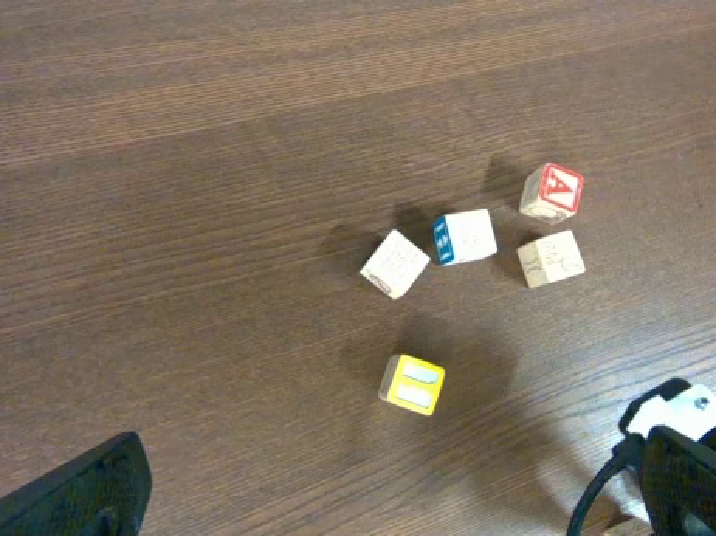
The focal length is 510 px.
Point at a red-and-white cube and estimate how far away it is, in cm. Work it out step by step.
Pixel: (554, 185)
Edge pixels: (543, 221), (561, 166)
Size in pixels = sqrt((561 - 543)**2 + (221 - 166)**2) = 58 px
Actual size ~ 4.0 cm
Depth = focal length * actual size / size in pixels = 510 * 4.0 / 58 = 35.2 cm
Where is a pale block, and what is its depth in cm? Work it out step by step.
Pixel: (394, 265)
Edge pixels: (378, 287), (412, 243)
Size in pixels = sqrt((412 - 378)**2 + (287 - 243)**2) = 56 px
Actual size ~ 3.5 cm
Depth = focal length * actual size / size in pixels = 510 * 3.5 / 56 = 31.9 cm
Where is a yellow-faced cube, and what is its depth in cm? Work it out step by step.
Pixel: (413, 380)
Edge pixels: (385, 375), (438, 393)
Size in pixels = sqrt((438 - 385)**2 + (393 - 375)**2) = 56 px
Actual size ~ 3.4 cm
Depth = focal length * actual size / size in pixels = 510 * 3.4 / 56 = 31.0 cm
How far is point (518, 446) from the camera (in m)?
0.345
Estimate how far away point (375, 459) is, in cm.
32.3
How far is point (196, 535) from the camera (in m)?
0.293
